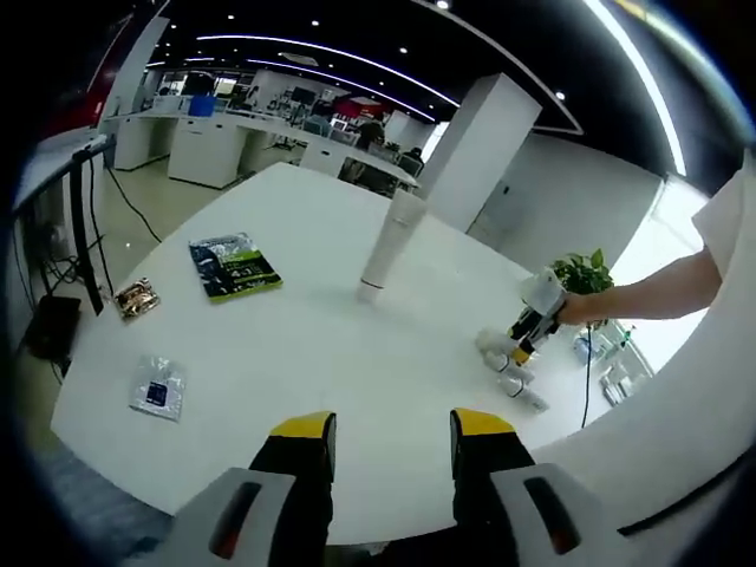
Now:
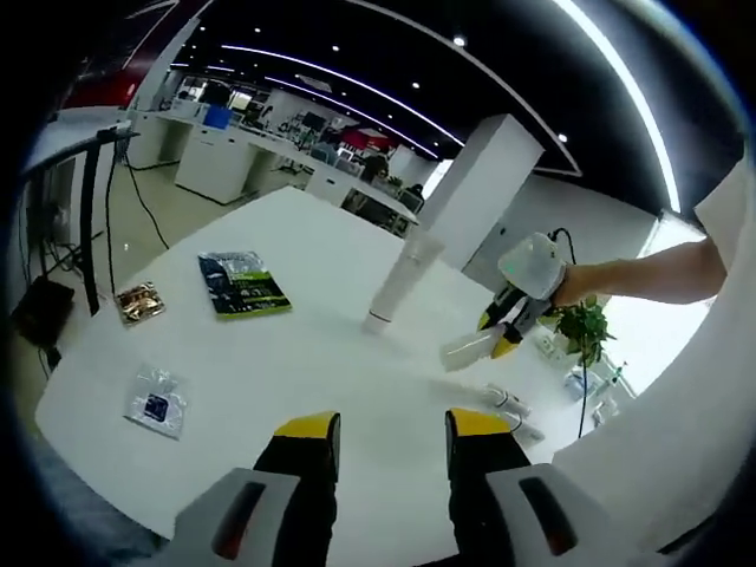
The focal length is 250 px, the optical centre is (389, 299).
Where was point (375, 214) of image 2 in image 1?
[374, 181]
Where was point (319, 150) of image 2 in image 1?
[312, 123]
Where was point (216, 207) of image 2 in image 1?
[212, 192]
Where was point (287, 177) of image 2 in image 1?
[282, 153]
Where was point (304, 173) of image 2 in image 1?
[298, 147]
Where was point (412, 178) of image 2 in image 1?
[410, 142]
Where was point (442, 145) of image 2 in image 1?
[437, 108]
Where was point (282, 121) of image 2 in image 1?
[271, 99]
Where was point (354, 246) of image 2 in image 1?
[349, 214]
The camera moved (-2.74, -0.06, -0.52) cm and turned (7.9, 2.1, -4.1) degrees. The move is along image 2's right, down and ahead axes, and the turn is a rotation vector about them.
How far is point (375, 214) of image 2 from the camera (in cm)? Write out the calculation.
Same point in image 1: (374, 181)
Lens distortion: too large to triangulate
Depth by eye ≈ 348.6 cm
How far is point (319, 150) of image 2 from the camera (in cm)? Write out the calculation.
Same point in image 1: (312, 123)
Lens distortion: too large to triangulate
Depth by eye ≈ 339.7 cm
